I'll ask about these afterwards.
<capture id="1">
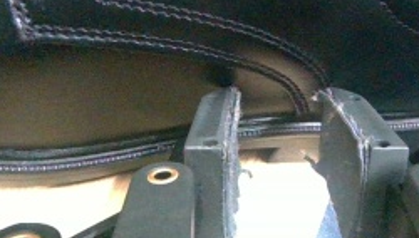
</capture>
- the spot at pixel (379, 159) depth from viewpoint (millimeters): 71
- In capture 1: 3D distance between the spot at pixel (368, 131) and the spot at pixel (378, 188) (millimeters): 12
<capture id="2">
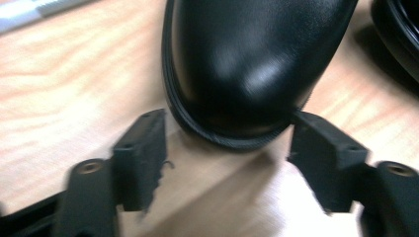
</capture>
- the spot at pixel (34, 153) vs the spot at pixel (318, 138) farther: spot at pixel (34, 153)
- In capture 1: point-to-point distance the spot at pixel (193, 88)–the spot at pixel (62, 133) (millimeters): 36
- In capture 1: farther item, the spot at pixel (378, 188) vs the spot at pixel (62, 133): spot at pixel (62, 133)
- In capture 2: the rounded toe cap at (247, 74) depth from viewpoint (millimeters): 77
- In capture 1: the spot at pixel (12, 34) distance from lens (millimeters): 79
